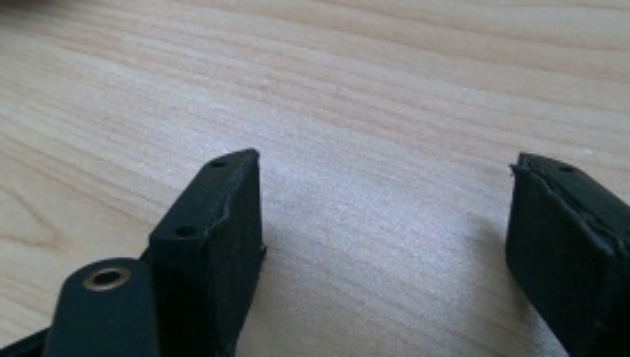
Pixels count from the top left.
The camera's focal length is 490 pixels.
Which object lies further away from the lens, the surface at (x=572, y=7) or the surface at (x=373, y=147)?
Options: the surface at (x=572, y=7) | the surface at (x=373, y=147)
the surface at (x=572, y=7)
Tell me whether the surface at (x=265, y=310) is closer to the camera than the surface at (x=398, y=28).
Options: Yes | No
Yes
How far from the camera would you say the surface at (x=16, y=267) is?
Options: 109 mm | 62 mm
109 mm
